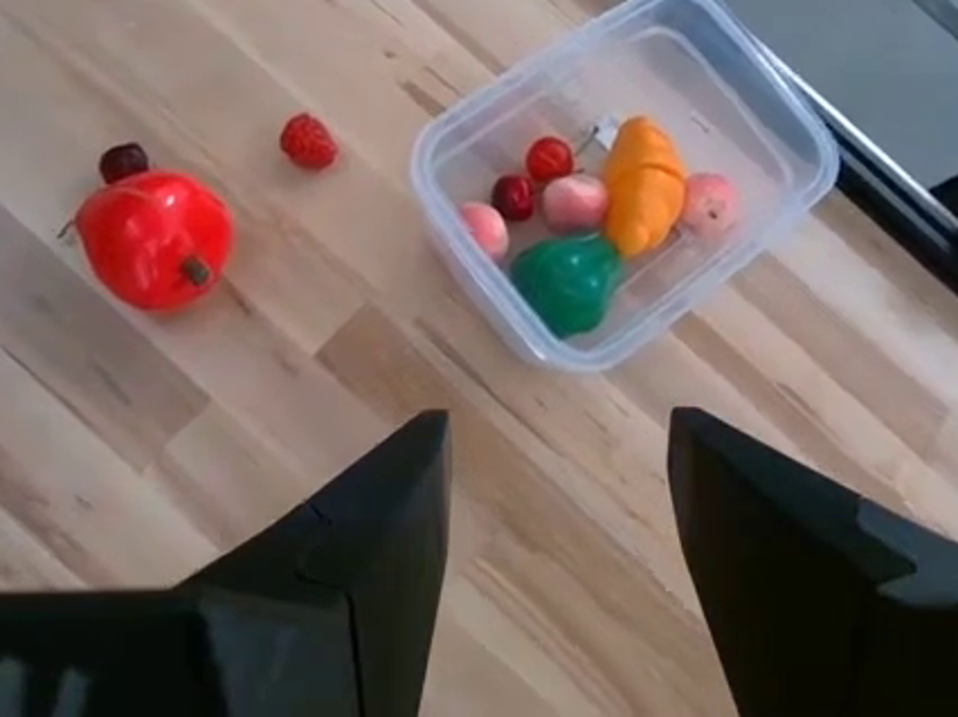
### To push the red tomato @ (154, 221) toward the gripper, which side of it should your hand go on, right or left, as seen from the camera?
left

### For someone behind the camera facing the same way, is the red tomato @ (154, 221) on their right-hand side?
no

